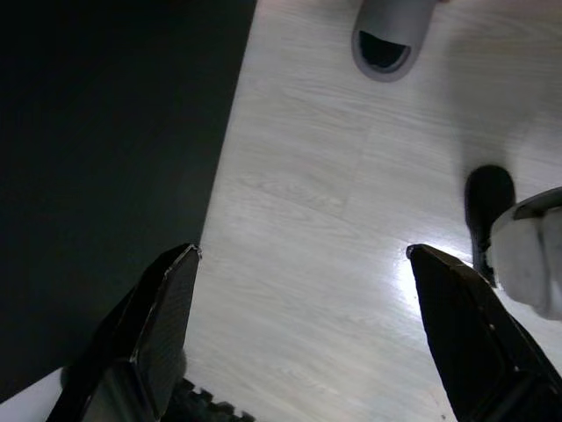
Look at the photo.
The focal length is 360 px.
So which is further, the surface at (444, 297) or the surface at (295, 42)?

surface at (295, 42)

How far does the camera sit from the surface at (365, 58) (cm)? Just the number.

57.2

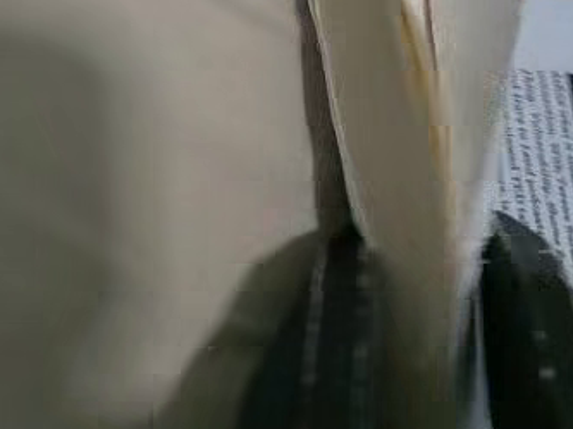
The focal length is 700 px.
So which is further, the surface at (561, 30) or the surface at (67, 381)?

surface at (561, 30)

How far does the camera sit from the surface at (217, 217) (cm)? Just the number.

10.2

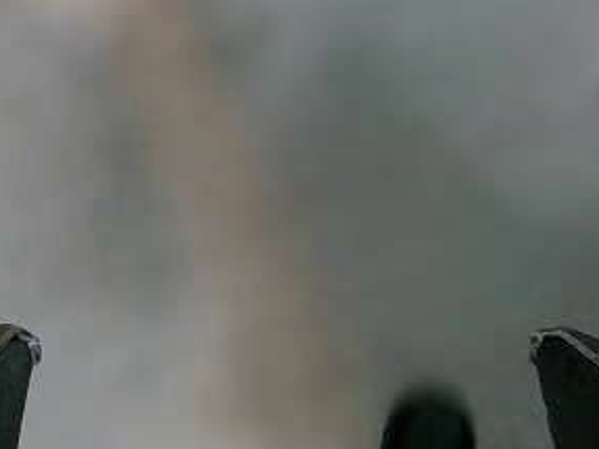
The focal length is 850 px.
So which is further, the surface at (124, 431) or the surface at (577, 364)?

surface at (124, 431)

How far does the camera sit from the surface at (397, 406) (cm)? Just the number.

63.5

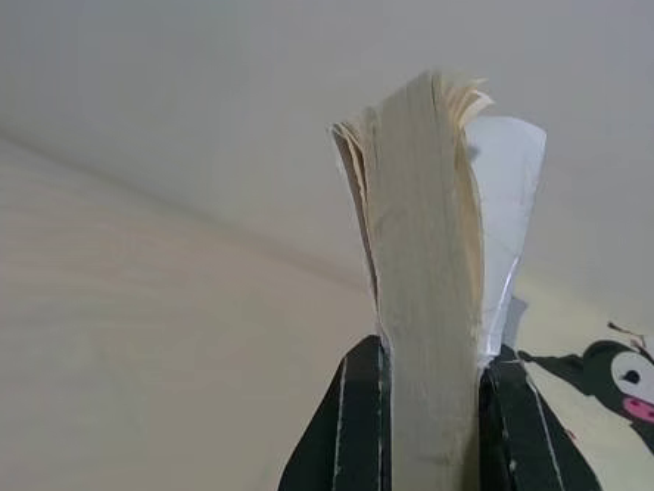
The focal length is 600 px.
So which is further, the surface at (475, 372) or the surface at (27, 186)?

surface at (27, 186)

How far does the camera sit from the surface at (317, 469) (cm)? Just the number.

7.3

